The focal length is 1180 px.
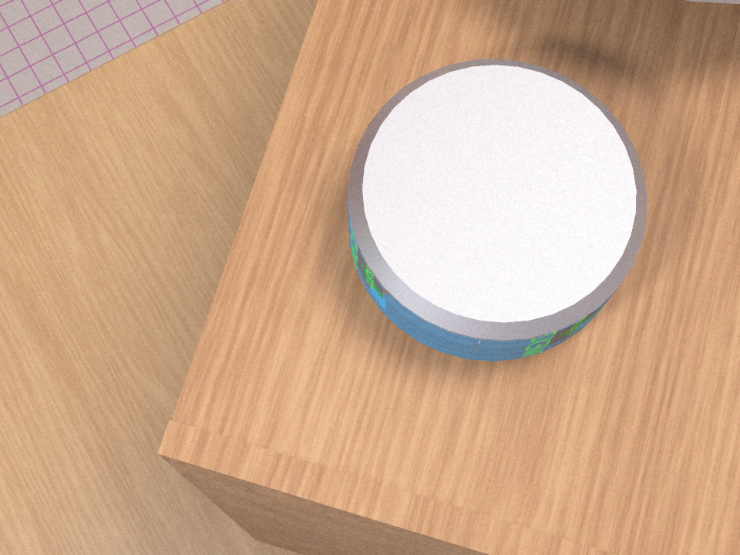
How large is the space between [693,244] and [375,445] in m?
0.116

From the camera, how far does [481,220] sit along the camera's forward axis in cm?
32.8

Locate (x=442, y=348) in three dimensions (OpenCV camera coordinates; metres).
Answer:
(0.021, 0.021, 0.343)

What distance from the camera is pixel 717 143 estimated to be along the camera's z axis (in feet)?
1.224

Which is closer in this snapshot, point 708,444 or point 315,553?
point 708,444

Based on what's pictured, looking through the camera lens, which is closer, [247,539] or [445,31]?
[445,31]

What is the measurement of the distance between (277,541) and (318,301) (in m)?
0.304

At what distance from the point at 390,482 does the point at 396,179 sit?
8.8 centimetres

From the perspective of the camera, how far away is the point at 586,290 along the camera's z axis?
322 mm

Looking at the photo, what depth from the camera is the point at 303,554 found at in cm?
68.3

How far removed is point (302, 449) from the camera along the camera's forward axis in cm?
34.4

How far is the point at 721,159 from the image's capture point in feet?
1.219

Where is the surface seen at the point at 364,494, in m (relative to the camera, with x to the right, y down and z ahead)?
(-0.002, 0.063, 0.340)

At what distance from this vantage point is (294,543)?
23.46 inches

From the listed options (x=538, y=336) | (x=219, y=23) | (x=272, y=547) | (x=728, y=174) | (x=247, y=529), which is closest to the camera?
(x=538, y=336)

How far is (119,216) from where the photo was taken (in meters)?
0.742

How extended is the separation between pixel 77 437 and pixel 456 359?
40.9cm
